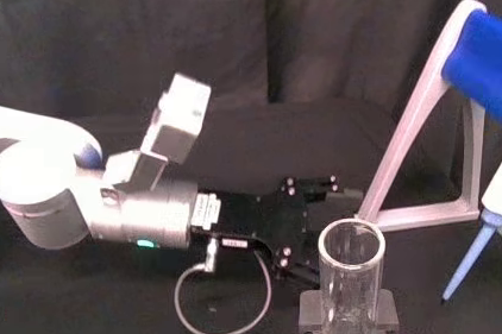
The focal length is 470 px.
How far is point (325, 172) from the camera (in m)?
0.670
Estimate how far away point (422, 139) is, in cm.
93.6
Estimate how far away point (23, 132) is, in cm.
38.1
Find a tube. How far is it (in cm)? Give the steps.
Pixel: (352, 246)
Edge pixels: (322, 309), (376, 309)
Apparent size = 376 - 322 = 54 px
Physical size ≈ 1.6 cm
Depth = focal length * physical size / apparent size = 470 * 1.6 / 54 = 13.9 cm
